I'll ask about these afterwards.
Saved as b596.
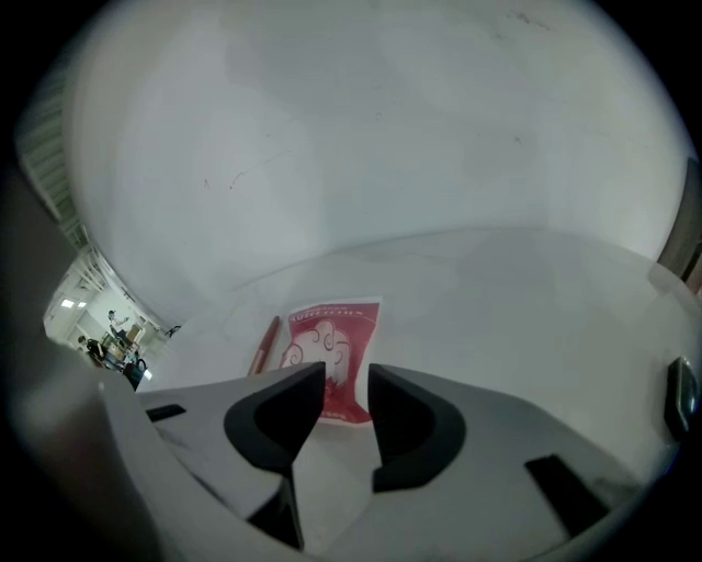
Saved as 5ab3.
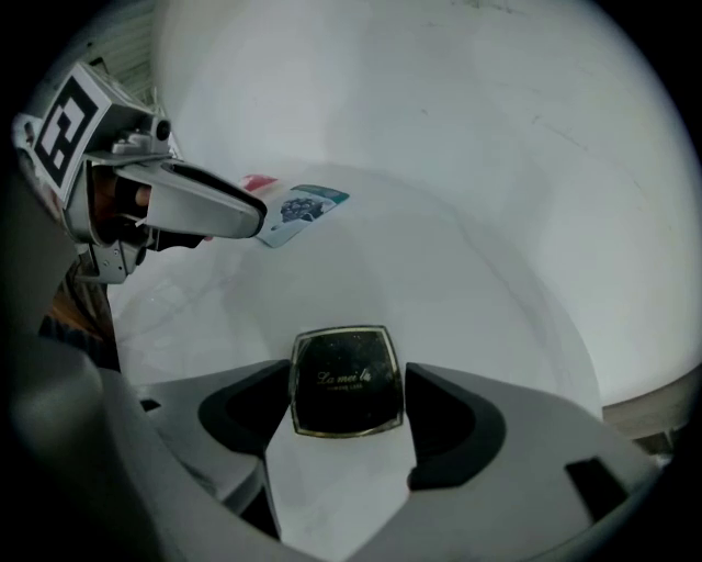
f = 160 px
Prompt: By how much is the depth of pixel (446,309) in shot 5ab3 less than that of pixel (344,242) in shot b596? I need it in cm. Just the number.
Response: 14.1

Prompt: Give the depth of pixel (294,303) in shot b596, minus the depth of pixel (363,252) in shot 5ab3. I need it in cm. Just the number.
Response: 4.5

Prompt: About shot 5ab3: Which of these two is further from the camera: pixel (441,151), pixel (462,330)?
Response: pixel (441,151)

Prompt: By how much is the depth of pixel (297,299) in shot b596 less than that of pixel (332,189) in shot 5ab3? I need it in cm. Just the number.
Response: 3.4

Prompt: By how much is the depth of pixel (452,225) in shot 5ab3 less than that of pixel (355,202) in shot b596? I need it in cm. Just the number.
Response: 3.2

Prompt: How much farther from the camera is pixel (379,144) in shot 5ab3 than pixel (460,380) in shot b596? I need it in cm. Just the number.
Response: 15.5

